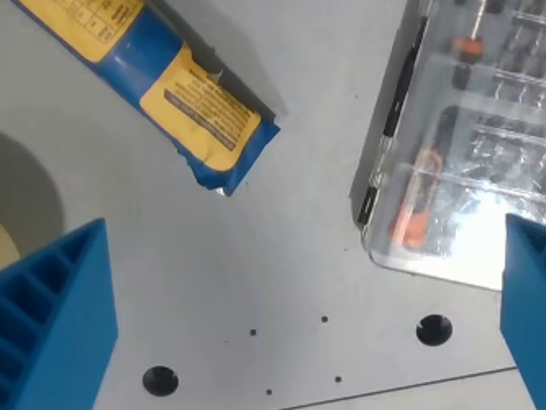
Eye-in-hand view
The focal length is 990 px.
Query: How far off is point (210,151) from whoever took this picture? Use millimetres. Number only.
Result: 424
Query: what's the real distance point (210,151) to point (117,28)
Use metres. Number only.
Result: 0.063
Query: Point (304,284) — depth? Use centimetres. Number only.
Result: 48.0
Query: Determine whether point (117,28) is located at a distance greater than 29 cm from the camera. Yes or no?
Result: Yes.
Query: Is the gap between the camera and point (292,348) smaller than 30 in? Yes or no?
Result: Yes.
